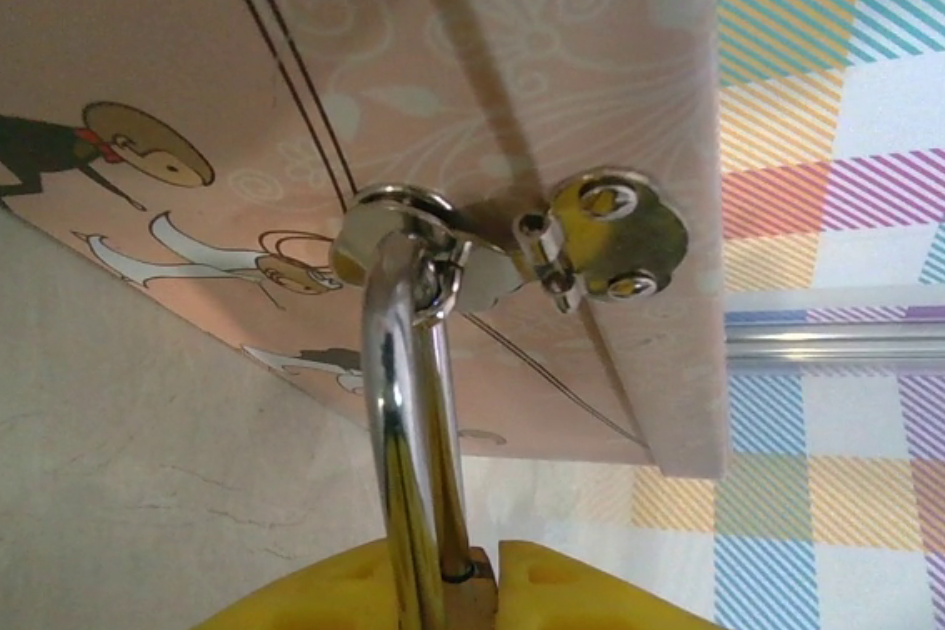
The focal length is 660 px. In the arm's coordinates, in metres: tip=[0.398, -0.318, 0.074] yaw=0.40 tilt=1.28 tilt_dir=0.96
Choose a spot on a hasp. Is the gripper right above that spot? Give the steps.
Hasp: pixel (589, 240)
Where the gripper would land: (176, 554)
Error right in the image ≈ -0.023 m (measured parallel to the ground, though from here the point appears right of the landing spot)
Error up in the image ≈ 0.042 m
Image right, in the arm's axes = (cos(yaw), sin(yaw)) = (cos(0.40), sin(0.40)) = (0.921, 0.389)
Image up, in the arm's axes = (-sin(yaw), cos(yaw)) = (-0.389, 0.921)
Move = error right * image right + error up * image up = -0.023 * (0.921, 0.389) + 0.042 * (-0.389, 0.921) = (-0.038, 0.030) m
Goal = tip + move = (0.398, -0.318) + (-0.038, 0.030) = (0.360, -0.288) m
Length of the move = sqrt((-0.038)^2 + 0.030^2) = 0.048 m
Lined up (within 0.02 m)? 0.048 >= 0.02, so no
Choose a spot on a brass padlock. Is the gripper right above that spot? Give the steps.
Brass padlock: pixel (480, 589)
Where the gripper would land: (176, 554)
Error right in the image ≈ -0.017 m (measured parallel to the ground, though from here the point appears right of the landing spot)
Error up in the image ≈ 0.005 m (measured parallel to the ground, though from here the point appears below the landing spot)
Image right, in the arm's axes = (cos(yaw), sin(yaw)) = (cos(0.40), sin(0.40)) = (0.921, 0.389)
Image up, in the arm's axes = (-sin(yaw), cos(yaw)) = (-0.389, 0.921)
Move = error right * image right + error up * image up = -0.017 * (0.921, 0.389) + 0.005 * (-0.389, 0.921) = (-0.018, -0.002) m
Goal = tip + move = (0.398, -0.318) + (-0.018, -0.002) = (0.380, -0.320) m
Length of the move = sqrt((-0.018)^2 + (-0.002)^2) = 0.018 m
Lined up (within 0.02 m)? 0.018 < 0.02, so yes
